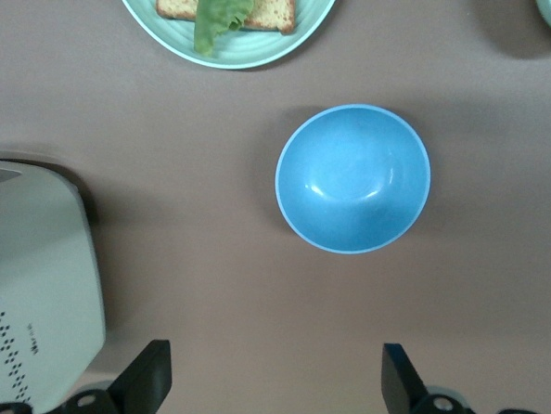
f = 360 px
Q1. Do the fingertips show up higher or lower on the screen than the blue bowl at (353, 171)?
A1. Lower.

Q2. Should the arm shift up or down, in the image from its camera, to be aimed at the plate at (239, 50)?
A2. Up.

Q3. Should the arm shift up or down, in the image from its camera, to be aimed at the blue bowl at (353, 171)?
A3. Up.

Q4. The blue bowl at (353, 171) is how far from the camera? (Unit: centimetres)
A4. 36.1 centimeters.

